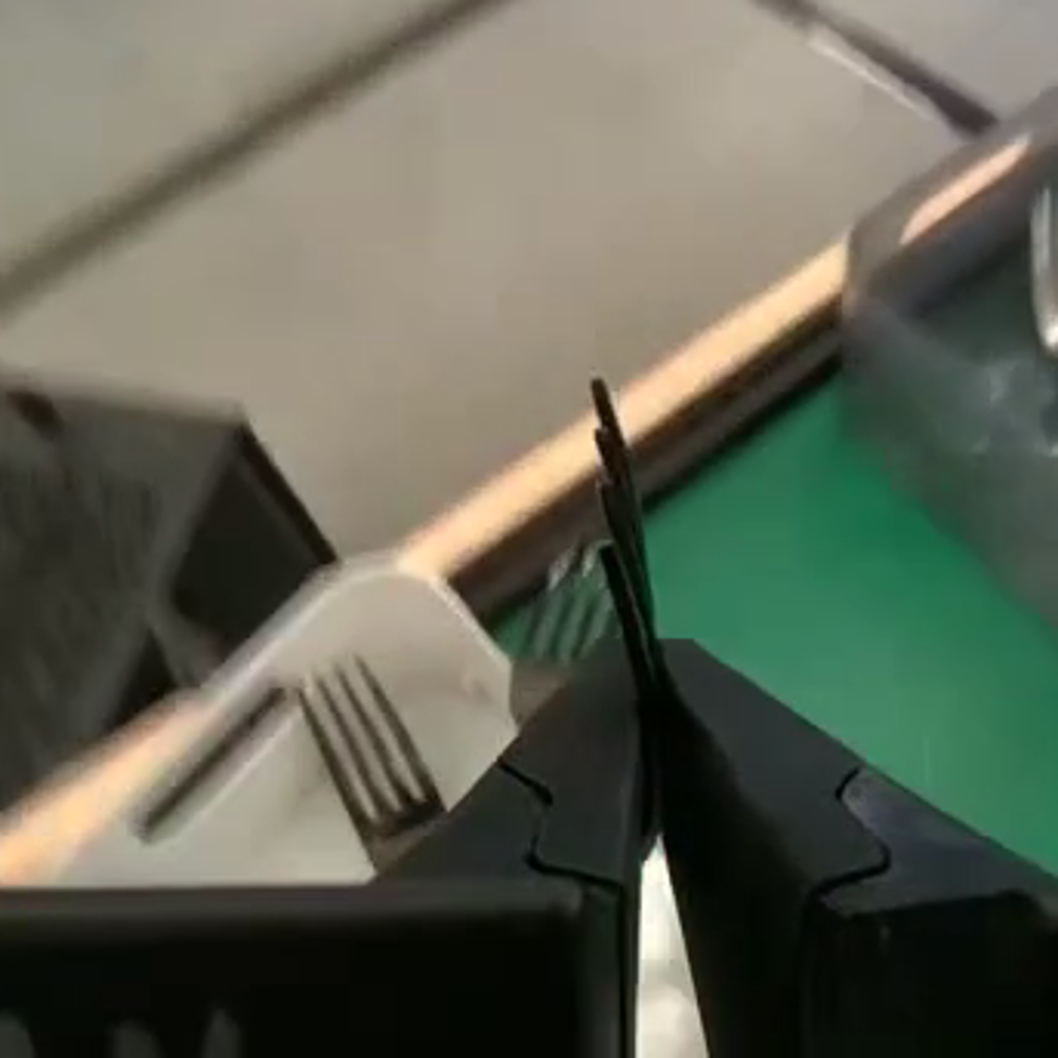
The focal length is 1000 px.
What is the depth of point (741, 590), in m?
0.342
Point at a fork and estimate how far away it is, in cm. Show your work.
Position in the image: (377, 766)
Edges: (334, 779), (411, 741)
Span in pixels = √((411 − 334)² + (779 − 741)²) = 86 px
True span ≈ 2.4 cm
Distance = focal length × true span ÷ span in pixels = 1000 × 2.4 ÷ 86 = 27.9 cm
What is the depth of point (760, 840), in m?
0.068
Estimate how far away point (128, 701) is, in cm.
63.7
